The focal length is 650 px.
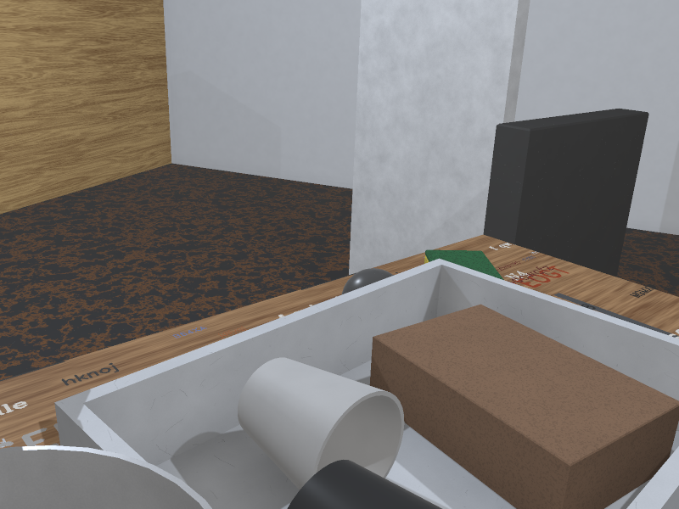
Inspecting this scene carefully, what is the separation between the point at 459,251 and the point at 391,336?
29.7cm

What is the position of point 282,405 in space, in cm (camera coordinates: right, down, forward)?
(-3.7, 9.8, 42.0)

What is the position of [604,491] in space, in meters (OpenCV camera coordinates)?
(0.175, 0.157, 0.430)

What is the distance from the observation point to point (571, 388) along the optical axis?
0.472 metres

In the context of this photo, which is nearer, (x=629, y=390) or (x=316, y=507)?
(x=316, y=507)

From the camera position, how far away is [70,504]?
31.1cm

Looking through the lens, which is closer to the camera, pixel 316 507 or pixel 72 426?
pixel 316 507

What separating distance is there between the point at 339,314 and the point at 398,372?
0.079m

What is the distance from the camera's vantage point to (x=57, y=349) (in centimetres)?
214.1

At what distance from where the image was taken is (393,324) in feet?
2.058

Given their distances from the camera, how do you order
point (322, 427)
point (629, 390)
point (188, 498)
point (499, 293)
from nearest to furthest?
point (188, 498)
point (322, 427)
point (629, 390)
point (499, 293)

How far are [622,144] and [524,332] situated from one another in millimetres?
1310

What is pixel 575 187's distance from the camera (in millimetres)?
1580

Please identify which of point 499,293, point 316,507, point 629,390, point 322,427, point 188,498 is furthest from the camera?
point 499,293

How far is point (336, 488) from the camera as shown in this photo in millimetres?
306

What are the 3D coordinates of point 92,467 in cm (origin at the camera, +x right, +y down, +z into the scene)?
(-11.5, 9.9, 30.3)

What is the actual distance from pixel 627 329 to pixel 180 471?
37.0cm

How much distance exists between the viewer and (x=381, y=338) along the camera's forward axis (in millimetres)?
536

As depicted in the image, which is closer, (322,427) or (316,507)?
(316,507)

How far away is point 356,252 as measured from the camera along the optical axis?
2377 millimetres

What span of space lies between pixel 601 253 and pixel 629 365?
1328mm

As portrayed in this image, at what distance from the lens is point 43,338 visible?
2.203 m
